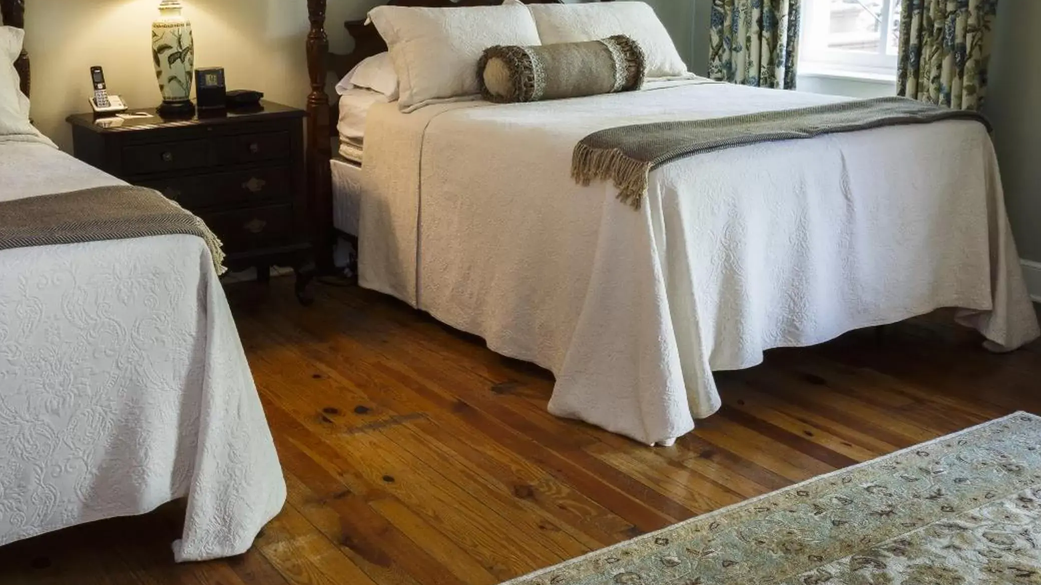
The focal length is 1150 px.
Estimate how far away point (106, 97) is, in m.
4.102
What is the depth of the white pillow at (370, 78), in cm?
435.9
